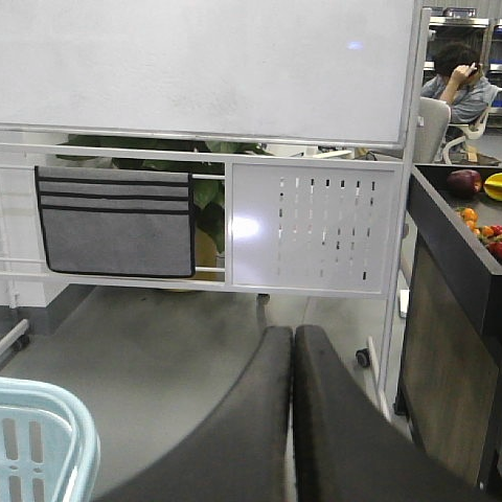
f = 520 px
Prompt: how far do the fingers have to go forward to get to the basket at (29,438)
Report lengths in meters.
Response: 0.177 meters

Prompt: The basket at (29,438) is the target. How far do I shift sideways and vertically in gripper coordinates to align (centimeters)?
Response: left by 17.4 centimeters; down by 18.1 centimeters

